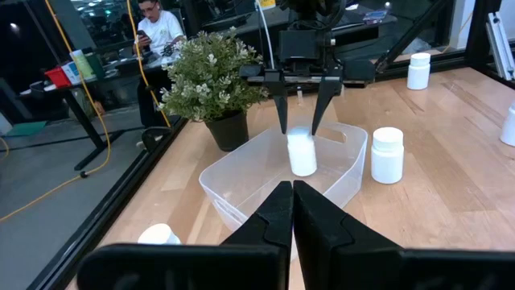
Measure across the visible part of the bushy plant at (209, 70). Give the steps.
Real span ~ 14.3 cm
Edges: (207, 34), (214, 120)
Span in pixels = sqrt((214 - 207)**2 + (120 - 34)**2) = 86 px
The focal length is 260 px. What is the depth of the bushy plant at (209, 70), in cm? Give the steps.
Depth = focal length * real span / span in pixels = 260 * 14.3 / 86 = 43.2 cm
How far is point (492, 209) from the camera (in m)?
0.29
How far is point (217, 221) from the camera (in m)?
0.37
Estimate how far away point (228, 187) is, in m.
0.37
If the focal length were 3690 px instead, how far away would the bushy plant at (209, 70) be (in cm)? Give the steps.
Depth = focal length * real span / span in pixels = 3690 * 14.3 / 86 = 613.6 cm
